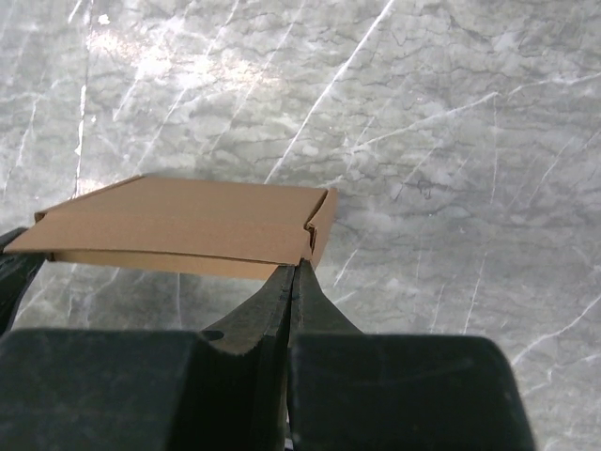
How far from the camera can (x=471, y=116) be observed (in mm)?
227

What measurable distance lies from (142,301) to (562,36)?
323 mm

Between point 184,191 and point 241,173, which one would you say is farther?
point 241,173

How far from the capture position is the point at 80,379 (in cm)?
3.2

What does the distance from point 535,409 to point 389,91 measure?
0.252 metres

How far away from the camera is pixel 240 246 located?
0.149 m

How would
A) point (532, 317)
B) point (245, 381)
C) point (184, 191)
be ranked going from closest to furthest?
point (245, 381) < point (184, 191) < point (532, 317)

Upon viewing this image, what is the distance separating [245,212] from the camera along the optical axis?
16.9 centimetres

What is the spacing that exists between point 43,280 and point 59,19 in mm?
180

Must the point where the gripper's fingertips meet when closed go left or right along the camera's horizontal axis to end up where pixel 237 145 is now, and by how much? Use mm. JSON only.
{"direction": "left", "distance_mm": 40}

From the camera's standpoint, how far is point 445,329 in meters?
0.260

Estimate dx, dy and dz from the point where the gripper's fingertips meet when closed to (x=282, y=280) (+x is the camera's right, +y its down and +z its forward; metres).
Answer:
(-0.003, 0.000, -0.030)

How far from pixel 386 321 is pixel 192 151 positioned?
0.579 ft

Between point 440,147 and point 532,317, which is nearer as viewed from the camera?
point 440,147

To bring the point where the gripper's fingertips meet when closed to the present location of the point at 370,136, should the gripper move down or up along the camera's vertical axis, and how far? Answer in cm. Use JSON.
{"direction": "up", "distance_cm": 7.3}

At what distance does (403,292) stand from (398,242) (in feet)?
0.118

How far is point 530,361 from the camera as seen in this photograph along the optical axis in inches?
10.29

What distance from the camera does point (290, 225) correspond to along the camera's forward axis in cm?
15.6

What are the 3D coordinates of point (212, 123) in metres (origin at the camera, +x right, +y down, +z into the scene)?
(-0.061, -0.064, 0.238)

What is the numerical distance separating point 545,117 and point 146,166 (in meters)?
0.257

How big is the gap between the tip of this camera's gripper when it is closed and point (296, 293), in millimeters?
42

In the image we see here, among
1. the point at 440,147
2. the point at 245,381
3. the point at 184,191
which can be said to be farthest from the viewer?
the point at 440,147

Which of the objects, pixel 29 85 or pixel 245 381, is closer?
pixel 245 381

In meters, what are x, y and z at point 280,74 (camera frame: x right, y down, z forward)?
(-0.017, -0.092, 0.229)

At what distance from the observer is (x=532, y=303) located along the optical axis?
0.826ft

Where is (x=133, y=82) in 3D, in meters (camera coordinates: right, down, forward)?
(-0.111, -0.091, 0.236)

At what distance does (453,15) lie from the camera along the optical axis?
0.216m
